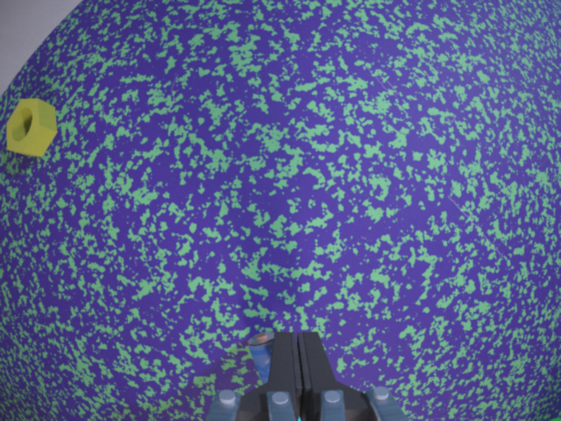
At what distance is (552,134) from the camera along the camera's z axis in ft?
0.438

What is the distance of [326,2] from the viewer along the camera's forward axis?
137 mm

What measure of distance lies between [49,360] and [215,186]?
6.38 inches

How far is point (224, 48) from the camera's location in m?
0.136

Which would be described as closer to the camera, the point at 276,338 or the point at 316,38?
the point at 276,338

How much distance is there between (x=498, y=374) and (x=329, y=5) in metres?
0.247

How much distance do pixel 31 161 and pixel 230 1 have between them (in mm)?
156

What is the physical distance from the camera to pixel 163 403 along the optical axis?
0.425ft

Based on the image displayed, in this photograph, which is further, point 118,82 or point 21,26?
point 21,26

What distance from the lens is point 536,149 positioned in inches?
5.24

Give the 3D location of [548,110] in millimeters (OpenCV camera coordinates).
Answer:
(187, -69, 134)

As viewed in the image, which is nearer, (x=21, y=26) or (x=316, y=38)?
(x=316, y=38)

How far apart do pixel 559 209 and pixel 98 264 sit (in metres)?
0.285

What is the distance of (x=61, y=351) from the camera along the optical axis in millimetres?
131

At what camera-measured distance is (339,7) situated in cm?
13.6

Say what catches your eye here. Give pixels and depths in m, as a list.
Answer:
- nut [38, 131]: 0.120 m

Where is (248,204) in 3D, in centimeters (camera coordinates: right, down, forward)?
(-1.5, -0.3, 13.3)

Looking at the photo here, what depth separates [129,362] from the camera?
130 mm
